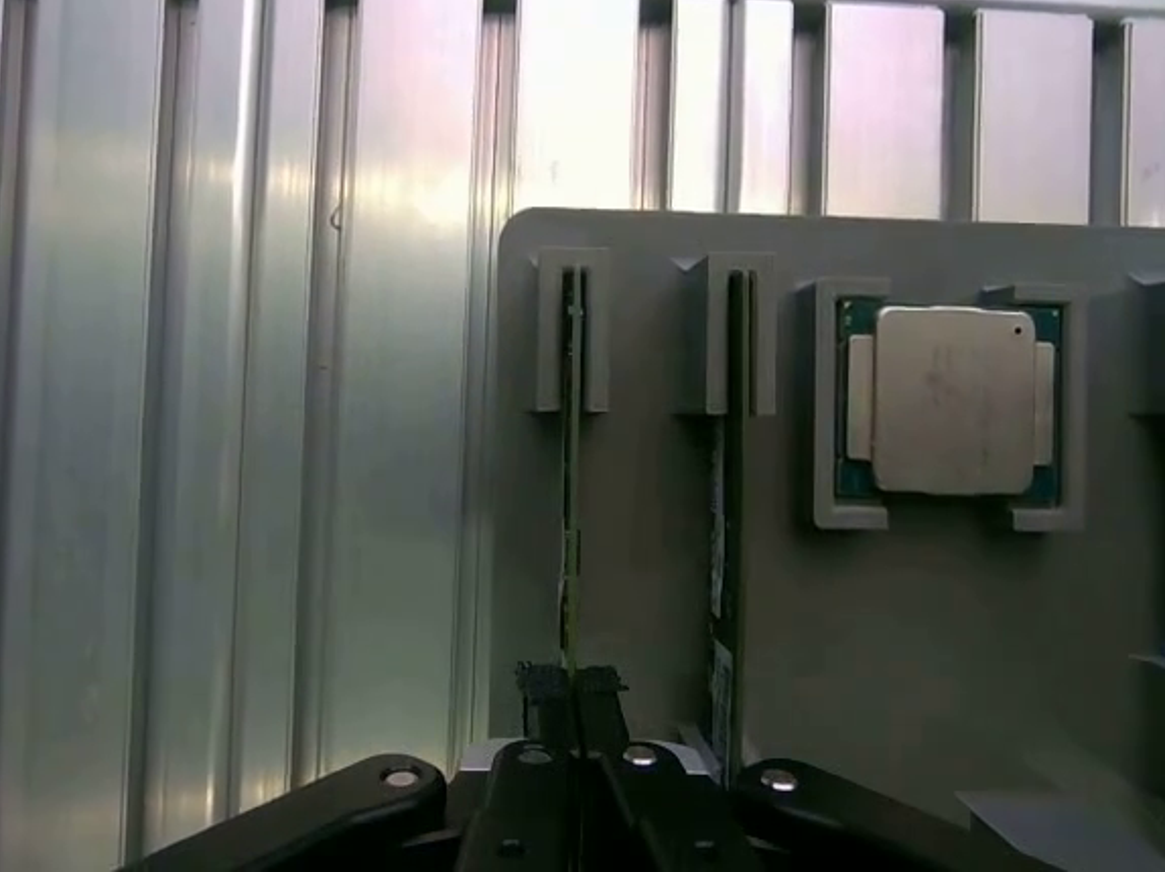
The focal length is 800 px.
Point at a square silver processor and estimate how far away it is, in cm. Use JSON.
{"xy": [952, 430], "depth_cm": 18.2}
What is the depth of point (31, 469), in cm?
19.5
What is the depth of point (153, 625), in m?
0.195
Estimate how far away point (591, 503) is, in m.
0.192
